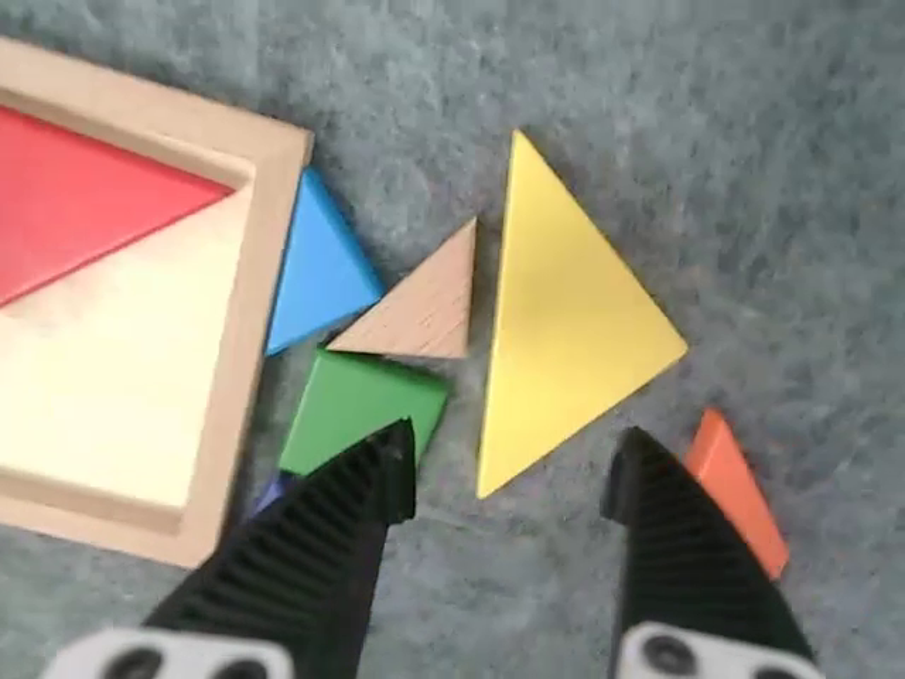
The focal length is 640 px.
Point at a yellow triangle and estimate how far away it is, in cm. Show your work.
Pixel: (583, 338)
Edges: (497, 313), (676, 332)
Size in pixels = sqrt((676 - 497)^2 + (332 - 313)^2) = 180 px
Physical size ≈ 4.4 cm
Distance = focal length * physical size / size in pixels = 640 * 4.4 / 180 = 15.6 cm
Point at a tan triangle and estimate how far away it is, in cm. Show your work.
Pixel: (422, 314)
Edges: (401, 282), (465, 354)
Size in pixels = sqrt((465 - 401)^2 + (354 - 282)^2) = 96 px
Physical size ≈ 2.4 cm
Distance = focal length * physical size / size in pixels = 640 * 2.4 / 96 = 16.0 cm
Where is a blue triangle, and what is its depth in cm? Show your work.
Pixel: (328, 279)
Edges: (284, 260), (376, 279)
Size in pixels = sqrt((376 - 284)^2 + (279 - 260)^2) = 94 px
Physical size ≈ 2.2 cm
Distance = focal length * physical size / size in pixels = 640 * 2.2 / 94 = 15.0 cm
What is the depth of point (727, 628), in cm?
7.9
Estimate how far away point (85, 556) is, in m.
0.187
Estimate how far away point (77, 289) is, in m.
0.160
